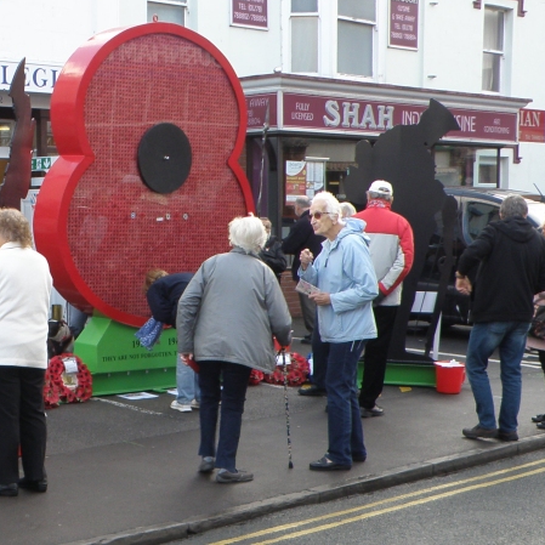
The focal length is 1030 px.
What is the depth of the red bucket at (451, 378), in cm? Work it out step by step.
Opposite edges: (449, 360), (449, 394)
Physical size ≈ 32.6 cm
Apparent size = 394 - 360 = 34 px
Depth = focal length × physical size / apparent size = 1030 × 32.6 / 34 = 987.6 cm
